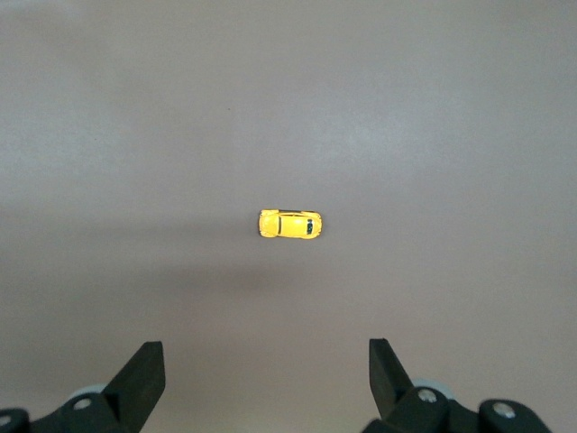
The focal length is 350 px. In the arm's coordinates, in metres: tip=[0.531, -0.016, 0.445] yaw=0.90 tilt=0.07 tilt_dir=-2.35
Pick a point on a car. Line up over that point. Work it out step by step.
Car: pixel (290, 224)
Spot straight below the gripper: (298, 227)
Gap right in the picture ≈ -0.013 m
Gap up in the picture ≈ 0.005 m
Picture right, in the arm's axes = (cos(yaw), sin(yaw)) = (cos(0.90), sin(0.90)) = (0.622, 0.783)
Picture up, in the arm's axes = (-sin(yaw), cos(yaw)) = (-0.783, 0.622)
Move = gap right × picture right + gap up × picture up = -0.013 × (0.622, 0.783) + 0.005 × (-0.783, 0.622) = (-0.012, -0.007) m
Goal = tip + move = (0.531, -0.016) + (-0.012, -0.007) = (0.519, -0.023) m
Length of the move = √((-0.012)² + (-0.007)²) = 0.014 m
Lined up before the move (within 0.02 m)? 0.014 < 0.02, so yes
